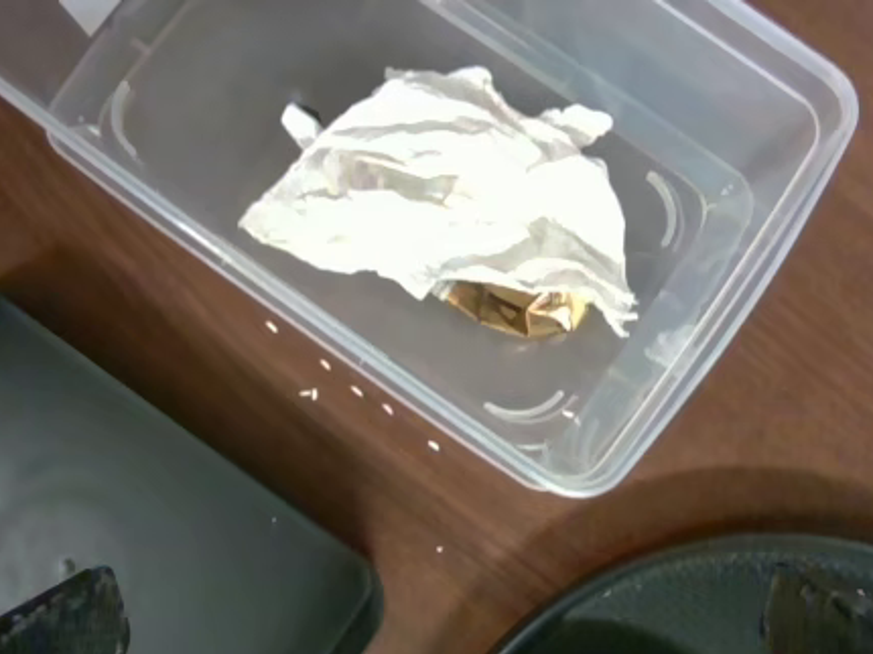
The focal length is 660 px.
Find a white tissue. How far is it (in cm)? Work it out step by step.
Position in the image: (441, 191)
Edges: (301, 156), (621, 213)
Apparent span = sqrt((621 - 301)**2 + (213 - 156)**2) = 325 px
True span ~ 14.8 cm
Depth = focal length * true span / apparent span = 660 * 14.8 / 325 = 30.1 cm
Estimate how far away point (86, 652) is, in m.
0.087
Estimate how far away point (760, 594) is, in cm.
31.4
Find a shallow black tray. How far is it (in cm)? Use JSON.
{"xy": [654, 628], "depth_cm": 31.1}
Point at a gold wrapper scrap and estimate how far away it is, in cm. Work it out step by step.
Position in the image: (532, 315)
Edges: (448, 304), (581, 319)
Apparent span = sqrt((581 - 448)**2 + (319 - 304)**2) = 134 px
True span ~ 6.1 cm
Depth = focal length * true span / apparent span = 660 * 6.1 / 134 = 30.0 cm
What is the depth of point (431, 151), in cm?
29.4
